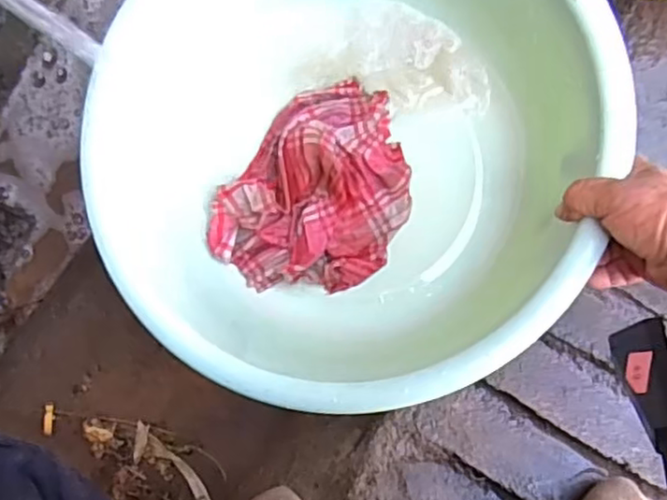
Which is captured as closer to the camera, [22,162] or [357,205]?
[357,205]

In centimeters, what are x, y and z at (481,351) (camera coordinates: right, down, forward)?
(9.8, 6.9, 43.9)

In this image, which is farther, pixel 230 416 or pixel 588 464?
pixel 230 416

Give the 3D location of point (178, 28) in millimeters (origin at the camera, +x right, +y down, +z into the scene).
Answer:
(-126, -175, 561)

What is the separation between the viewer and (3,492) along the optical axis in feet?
0.763

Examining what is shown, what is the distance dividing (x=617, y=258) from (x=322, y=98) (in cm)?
27.9

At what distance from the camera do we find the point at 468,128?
591mm

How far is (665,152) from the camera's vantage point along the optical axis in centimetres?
58.3

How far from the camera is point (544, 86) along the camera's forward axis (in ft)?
1.718

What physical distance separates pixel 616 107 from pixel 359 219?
0.214m

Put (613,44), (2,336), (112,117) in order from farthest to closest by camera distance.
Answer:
(2,336), (112,117), (613,44)

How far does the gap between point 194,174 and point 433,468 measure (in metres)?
0.326

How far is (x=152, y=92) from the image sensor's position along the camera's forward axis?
0.557 m

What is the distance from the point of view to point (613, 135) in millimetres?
454

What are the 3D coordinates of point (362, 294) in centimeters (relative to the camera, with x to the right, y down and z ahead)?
(2.5, 4.1, 58.0)

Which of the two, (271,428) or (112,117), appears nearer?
(112,117)

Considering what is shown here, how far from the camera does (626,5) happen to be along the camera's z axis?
1.948 ft

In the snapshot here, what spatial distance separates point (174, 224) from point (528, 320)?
11.72 inches

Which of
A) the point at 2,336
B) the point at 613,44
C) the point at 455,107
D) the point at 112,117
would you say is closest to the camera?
the point at 613,44

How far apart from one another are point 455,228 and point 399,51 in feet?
0.516

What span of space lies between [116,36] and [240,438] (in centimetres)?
35.5

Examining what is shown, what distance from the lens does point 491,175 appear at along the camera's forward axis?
57.3 centimetres

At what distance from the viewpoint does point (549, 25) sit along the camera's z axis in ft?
1.634
